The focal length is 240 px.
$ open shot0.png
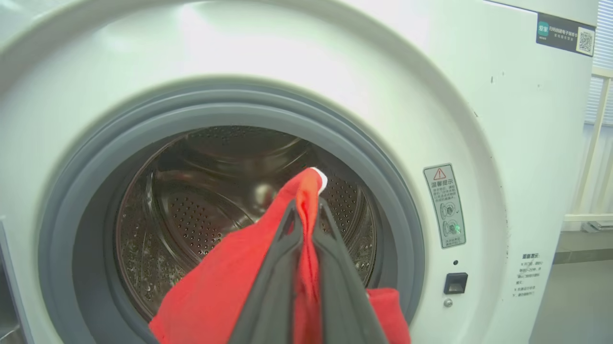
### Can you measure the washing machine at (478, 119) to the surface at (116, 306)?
About 0.367 m

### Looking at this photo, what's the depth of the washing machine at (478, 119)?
About 0.170 m

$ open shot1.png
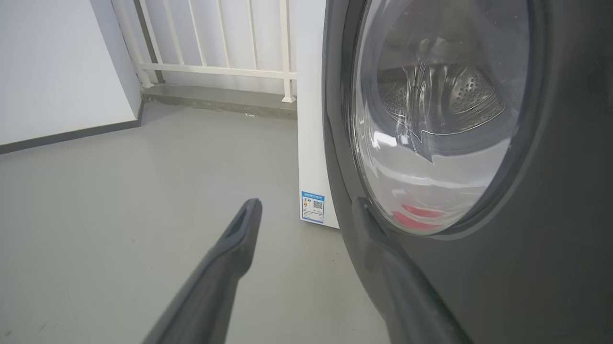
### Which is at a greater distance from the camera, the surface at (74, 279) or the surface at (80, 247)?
The surface at (80, 247)

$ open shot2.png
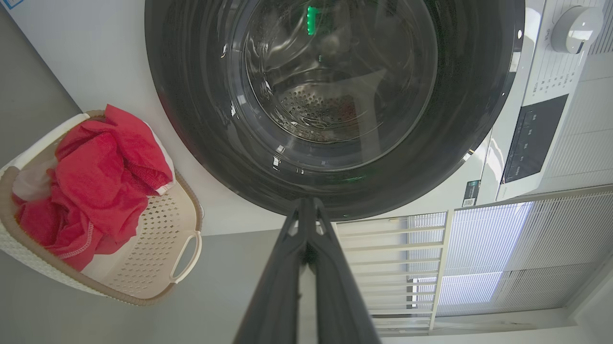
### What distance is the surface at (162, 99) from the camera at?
About 0.332 m

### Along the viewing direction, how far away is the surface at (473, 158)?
About 0.396 m

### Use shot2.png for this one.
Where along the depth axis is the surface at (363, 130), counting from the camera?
About 0.387 m

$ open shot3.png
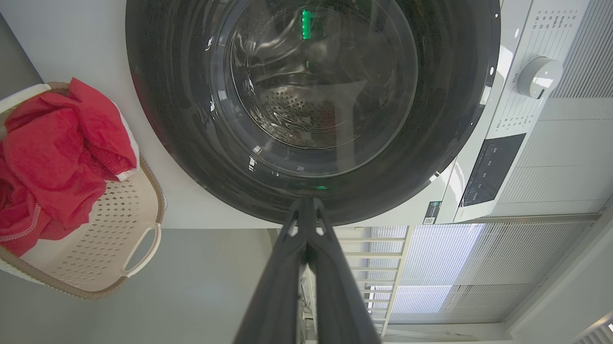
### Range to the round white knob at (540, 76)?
About 0.306 m

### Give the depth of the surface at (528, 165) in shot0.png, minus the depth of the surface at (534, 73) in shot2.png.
-0.137 m

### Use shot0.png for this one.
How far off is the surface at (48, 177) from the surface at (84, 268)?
About 0.086 m

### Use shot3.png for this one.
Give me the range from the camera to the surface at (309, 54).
About 0.348 m

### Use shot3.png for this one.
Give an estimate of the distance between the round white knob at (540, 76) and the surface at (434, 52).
About 0.166 m

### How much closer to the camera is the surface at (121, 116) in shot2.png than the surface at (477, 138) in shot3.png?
0.059 m

